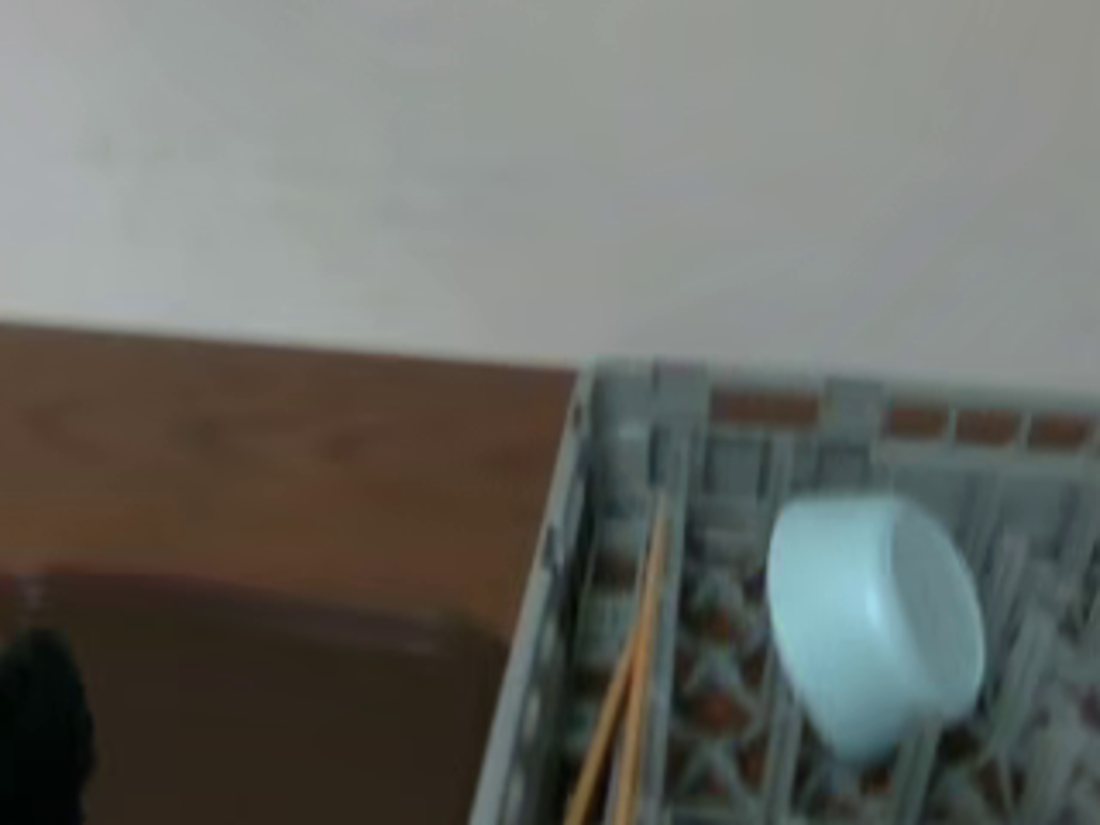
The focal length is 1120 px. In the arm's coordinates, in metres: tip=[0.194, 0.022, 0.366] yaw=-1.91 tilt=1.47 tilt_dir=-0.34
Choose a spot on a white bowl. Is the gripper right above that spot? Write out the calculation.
White bowl: pixel (867, 575)
Going straight down, the gripper lands: below the image
Error right in the image: about 0.102 m
Error up in the image: about 0.273 m
Image right, in the arm's axes = (cos(yaw), sin(yaw)) = (cos(-1.91), sin(-1.91)) = (-0.333, -0.943)
Image up, in the arm's axes = (-sin(yaw), cos(yaw)) = (0.943, -0.333)
Move = error right * image right + error up * image up = 0.102 * (-0.333, -0.943) + 0.273 * (0.943, -0.333) = (0.223, -0.187) m
Goal = tip + move = (0.194, 0.022) + (0.223, -0.187) = (0.417, -0.165) m
Length of the move = sqrt(0.223^2 + (-0.187)^2) = 0.291 m
Lined up (within 0.02 m)? 0.291 >= 0.02, so no
